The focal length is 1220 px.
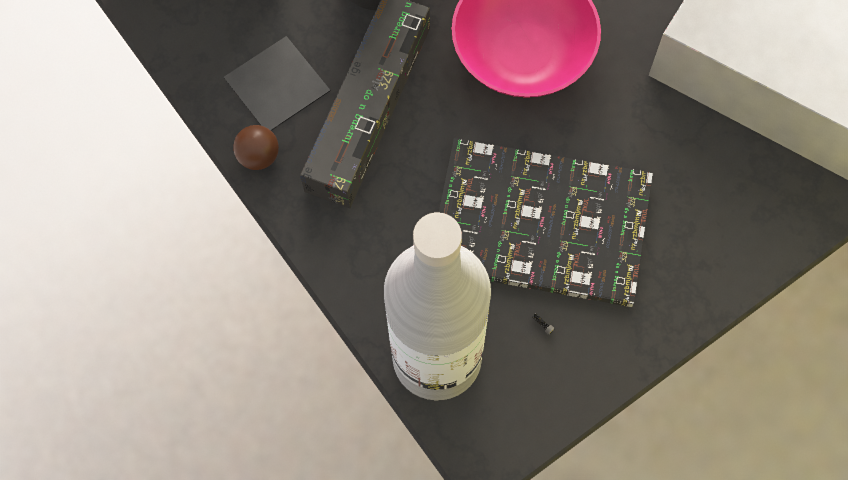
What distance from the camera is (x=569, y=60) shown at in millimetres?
1124

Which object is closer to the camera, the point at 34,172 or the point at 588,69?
the point at 588,69

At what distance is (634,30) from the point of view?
1145 mm

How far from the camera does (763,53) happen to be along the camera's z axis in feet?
3.440

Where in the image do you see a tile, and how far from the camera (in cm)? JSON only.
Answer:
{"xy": [277, 84], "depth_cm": 112.8}

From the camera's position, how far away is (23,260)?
5.634 ft

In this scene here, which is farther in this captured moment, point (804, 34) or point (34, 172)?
point (34, 172)

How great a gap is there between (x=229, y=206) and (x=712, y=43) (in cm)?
87.5

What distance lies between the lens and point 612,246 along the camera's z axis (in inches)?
41.76

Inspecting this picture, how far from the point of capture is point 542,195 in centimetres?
107.7

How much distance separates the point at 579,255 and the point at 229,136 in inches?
13.13

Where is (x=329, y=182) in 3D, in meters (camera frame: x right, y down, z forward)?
(-0.081, -0.049, 1.053)

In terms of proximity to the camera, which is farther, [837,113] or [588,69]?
[588,69]

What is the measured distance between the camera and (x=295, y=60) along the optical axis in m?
1.136

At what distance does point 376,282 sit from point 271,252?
67.6cm

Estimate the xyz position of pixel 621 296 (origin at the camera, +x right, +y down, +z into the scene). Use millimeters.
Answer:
(169, 48, 1045)

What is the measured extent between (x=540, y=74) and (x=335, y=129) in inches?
7.90

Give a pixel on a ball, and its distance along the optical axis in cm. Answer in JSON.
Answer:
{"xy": [256, 147], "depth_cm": 106.7}

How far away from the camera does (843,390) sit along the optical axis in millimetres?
1643
